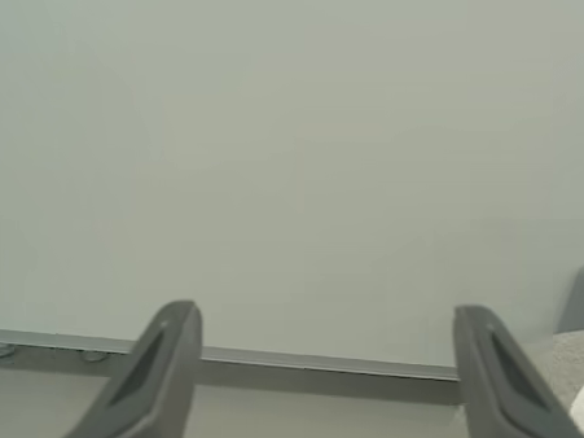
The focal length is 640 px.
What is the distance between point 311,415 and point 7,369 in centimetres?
38.7

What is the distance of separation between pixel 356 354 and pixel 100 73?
1.317 ft

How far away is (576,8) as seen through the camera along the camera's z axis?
0.533 metres

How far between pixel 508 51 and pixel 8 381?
0.675 m

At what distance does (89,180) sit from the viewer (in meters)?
0.634

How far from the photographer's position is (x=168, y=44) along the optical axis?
0.566 m

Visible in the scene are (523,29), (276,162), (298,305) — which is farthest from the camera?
(298,305)

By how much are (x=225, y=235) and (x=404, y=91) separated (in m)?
0.227

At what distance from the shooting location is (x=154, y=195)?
0.637 metres

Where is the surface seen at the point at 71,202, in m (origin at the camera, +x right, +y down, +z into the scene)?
(-0.222, -0.015, 0.647)

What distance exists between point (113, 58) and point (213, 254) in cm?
21.4

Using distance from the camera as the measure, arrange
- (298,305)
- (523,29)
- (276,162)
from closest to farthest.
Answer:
(523,29)
(276,162)
(298,305)

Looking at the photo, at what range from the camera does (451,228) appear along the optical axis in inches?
25.03

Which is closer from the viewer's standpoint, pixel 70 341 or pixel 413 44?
pixel 413 44

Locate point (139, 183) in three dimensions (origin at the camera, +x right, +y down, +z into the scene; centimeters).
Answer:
(-15.0, -3.4, 63.2)

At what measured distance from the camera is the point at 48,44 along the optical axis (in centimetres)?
57.2

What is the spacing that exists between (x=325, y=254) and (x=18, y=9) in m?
0.359

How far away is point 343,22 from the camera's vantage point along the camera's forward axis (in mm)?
549

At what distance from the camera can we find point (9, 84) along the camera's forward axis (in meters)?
0.591

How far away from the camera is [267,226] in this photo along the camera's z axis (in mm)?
647

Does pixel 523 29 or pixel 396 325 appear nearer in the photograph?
pixel 523 29

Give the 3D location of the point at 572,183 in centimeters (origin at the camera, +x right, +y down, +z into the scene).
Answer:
(26.9, -3.3, 60.5)

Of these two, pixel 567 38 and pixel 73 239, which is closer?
pixel 567 38
